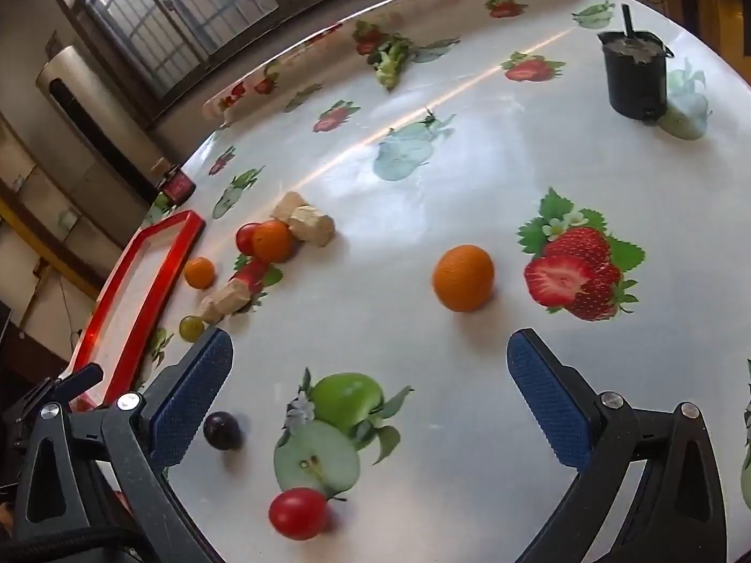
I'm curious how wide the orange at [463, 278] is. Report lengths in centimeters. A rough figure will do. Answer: 3 centimeters
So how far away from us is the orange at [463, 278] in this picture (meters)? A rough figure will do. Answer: 0.16 meters
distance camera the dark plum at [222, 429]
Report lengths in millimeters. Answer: 175 millimeters
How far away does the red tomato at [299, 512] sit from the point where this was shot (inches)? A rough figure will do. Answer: 4 inches
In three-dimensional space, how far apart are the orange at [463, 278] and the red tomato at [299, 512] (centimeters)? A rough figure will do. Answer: 14 centimeters
